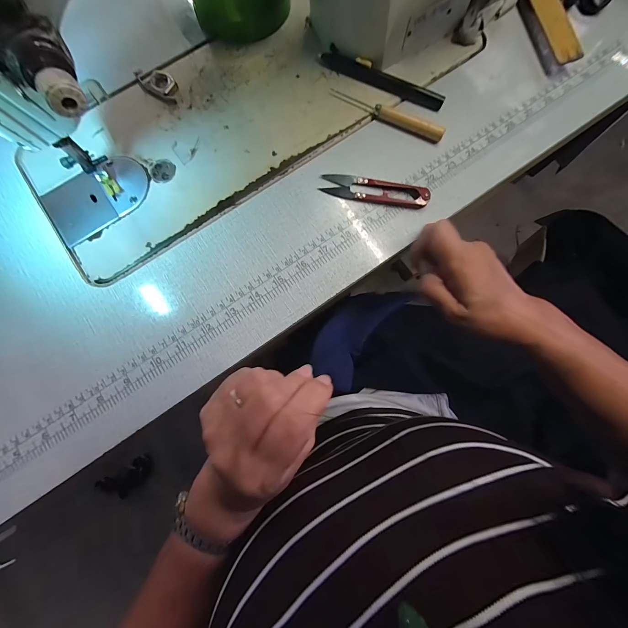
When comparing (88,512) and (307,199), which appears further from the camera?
(88,512)

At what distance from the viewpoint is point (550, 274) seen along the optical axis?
64.4cm

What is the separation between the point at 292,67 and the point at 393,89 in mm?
107

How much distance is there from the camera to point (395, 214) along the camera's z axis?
272 mm

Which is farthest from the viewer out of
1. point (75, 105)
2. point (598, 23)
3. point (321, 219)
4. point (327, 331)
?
point (598, 23)

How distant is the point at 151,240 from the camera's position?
27.0 centimetres

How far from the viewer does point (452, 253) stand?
219 mm

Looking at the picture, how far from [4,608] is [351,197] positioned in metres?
1.63

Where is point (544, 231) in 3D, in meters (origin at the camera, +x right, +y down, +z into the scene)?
(0.577, -0.207, 0.720)

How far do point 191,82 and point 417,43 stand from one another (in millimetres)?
234

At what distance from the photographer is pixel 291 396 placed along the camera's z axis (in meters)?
0.15

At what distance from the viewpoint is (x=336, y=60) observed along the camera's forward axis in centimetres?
29.5

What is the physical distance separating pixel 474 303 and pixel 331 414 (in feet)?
0.82

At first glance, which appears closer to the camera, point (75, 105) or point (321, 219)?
point (75, 105)

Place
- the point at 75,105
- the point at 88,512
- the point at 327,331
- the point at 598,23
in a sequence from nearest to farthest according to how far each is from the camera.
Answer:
the point at 75,105
the point at 327,331
the point at 598,23
the point at 88,512

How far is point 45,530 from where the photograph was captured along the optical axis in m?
0.96

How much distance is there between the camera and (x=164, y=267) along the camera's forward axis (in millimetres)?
266

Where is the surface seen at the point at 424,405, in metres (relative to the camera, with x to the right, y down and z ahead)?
(0.154, 0.127, 0.402)

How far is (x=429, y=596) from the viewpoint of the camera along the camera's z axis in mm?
138

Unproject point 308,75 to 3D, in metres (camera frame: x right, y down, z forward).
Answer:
(-0.006, -0.247, 0.298)

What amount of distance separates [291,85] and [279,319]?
243 millimetres

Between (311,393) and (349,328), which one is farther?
(349,328)

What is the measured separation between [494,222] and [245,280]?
3.762ft
